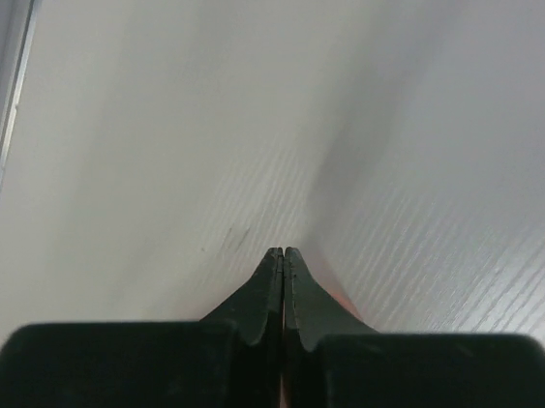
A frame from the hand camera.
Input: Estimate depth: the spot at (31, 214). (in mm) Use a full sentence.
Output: The range from the camera to the spot at (31, 214) is 253 millimeters.
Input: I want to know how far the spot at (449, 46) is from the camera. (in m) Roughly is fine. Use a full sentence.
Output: The spot at (449, 46) has a depth from the camera of 0.16 meters.
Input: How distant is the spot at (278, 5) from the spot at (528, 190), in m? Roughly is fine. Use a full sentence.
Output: A straight line from the spot at (528, 190) to the spot at (278, 5) would be 0.14 meters long.
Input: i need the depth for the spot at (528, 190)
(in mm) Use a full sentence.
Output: Looking through the camera, the spot at (528, 190) is about 155 millimeters away.
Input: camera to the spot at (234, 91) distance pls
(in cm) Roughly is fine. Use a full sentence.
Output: From the viewpoint of this photo, the spot at (234, 91) is 19 centimeters away.
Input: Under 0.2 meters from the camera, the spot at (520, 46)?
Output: Yes.
